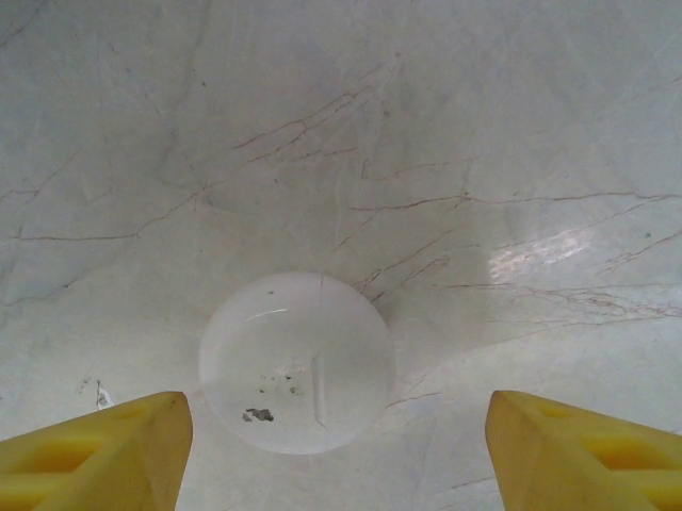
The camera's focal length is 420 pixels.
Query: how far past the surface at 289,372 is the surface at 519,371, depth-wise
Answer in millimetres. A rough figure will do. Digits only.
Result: 23
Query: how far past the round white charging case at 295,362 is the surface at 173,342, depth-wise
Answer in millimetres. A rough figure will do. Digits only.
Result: 22
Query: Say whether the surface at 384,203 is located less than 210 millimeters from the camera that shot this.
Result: yes
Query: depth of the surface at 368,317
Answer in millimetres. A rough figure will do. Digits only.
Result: 105
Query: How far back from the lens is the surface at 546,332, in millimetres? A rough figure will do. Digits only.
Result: 116
